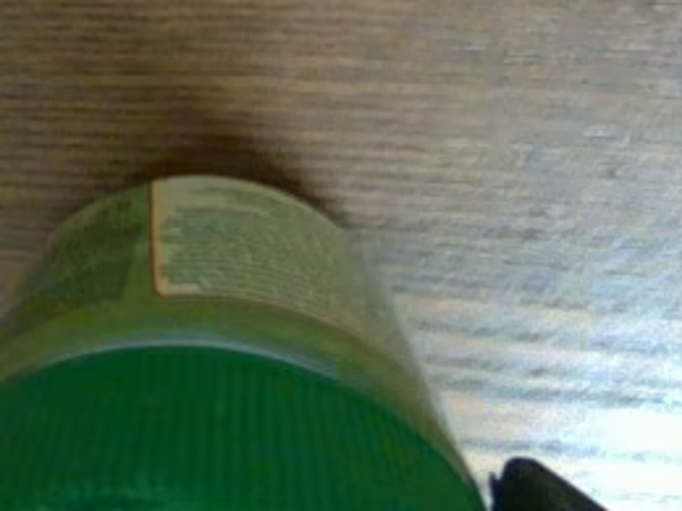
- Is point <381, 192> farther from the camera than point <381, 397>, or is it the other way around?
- Point <381, 192>
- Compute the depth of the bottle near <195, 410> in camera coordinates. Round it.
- ~8 cm
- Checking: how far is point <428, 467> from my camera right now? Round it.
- ~9 cm
